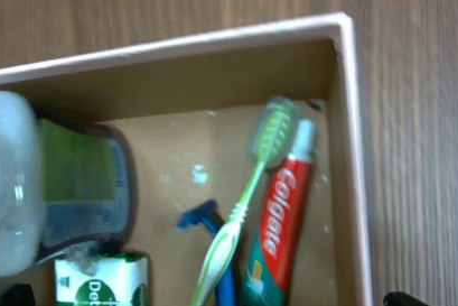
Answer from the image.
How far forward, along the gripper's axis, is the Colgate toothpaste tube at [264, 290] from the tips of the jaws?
8.5 centimeters
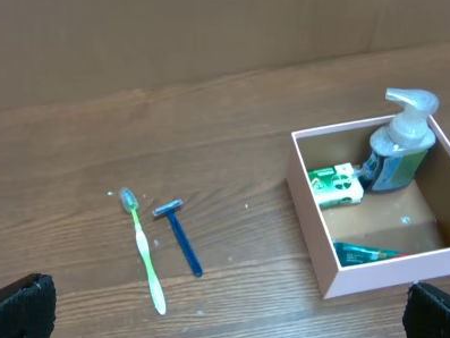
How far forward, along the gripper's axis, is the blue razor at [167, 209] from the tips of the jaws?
37.1 centimeters
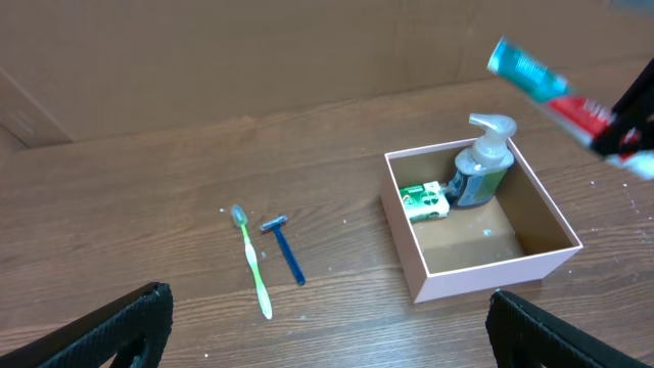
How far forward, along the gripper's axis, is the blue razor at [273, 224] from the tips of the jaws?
37.0 centimeters
